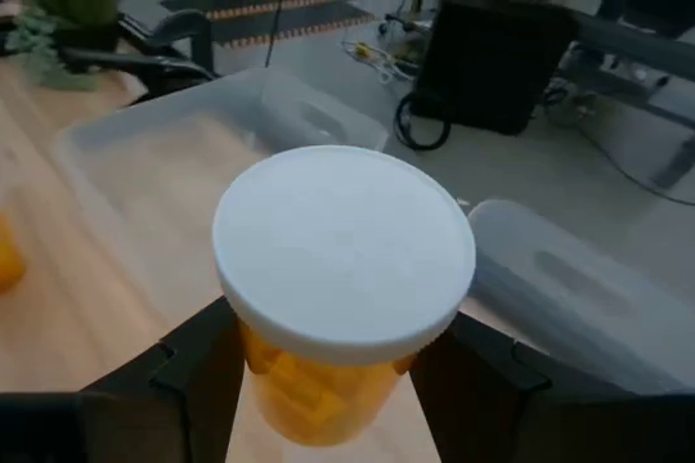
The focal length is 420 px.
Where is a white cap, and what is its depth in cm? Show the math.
Position in the image: (345, 245)
Endpoints: (215, 219), (467, 290)
Apparent size = √((467 − 215)² + (290 − 219)²) = 262 px
Actual size ≈ 4.3 cm
Distance from the camera = focal length × actual size / apparent size = 420 × 4.3 / 262 = 6.9 cm
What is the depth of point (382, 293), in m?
0.064
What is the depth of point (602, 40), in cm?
206.4
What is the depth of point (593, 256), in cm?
23.9
